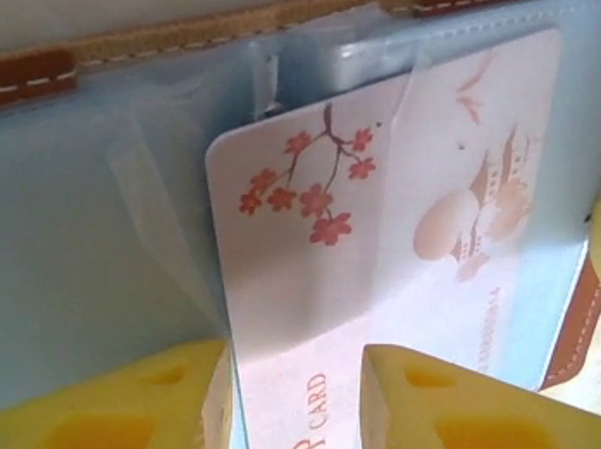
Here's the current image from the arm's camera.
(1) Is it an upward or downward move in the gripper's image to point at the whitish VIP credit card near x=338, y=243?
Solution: up
